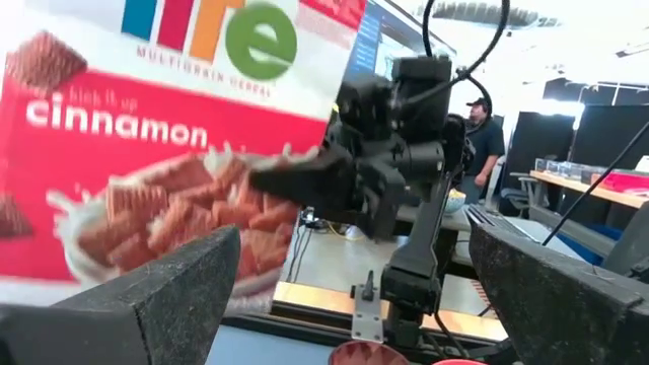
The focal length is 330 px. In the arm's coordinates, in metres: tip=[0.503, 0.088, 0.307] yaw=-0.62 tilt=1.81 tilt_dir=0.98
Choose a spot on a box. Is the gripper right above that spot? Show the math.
Box: at (165, 99)
Where the gripper would land: below the picture
Offset right in the picture ≈ -0.118 m
Offset up in the picture ≈ 0.104 m
Picture right, in the arm's axes = (cos(yaw), sin(yaw)) = (cos(-0.62), sin(-0.62)) = (0.814, -0.581)
Picture up, in the arm's axes = (-sin(yaw), cos(yaw)) = (0.581, 0.814)
Move = offset right × picture right + offset up × picture up = -0.118 × (0.814, -0.581) + 0.104 × (0.581, 0.814) = (-0.036, 0.153) m
Goal = tip + move = (0.503, 0.088) + (-0.036, 0.153) = (0.467, 0.241) m
Length of the move = √((-0.036)² + 0.153²) = 0.157 m
Lined up (within 0.02 m)? 0.157 ≥ 0.02, so no
